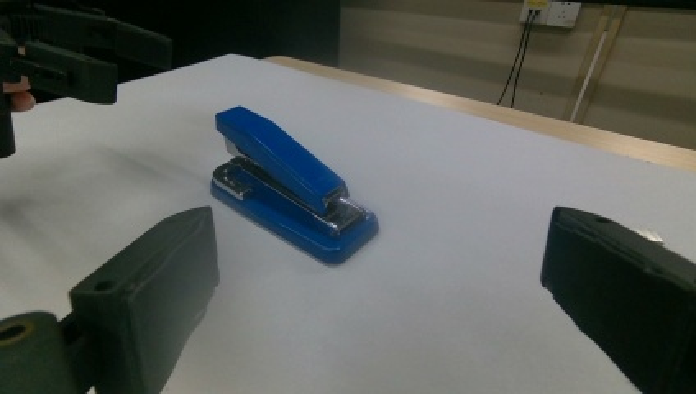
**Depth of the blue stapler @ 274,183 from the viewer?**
24.3 centimeters, roughly.

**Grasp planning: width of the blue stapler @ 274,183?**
Maybe 5.7 centimeters.

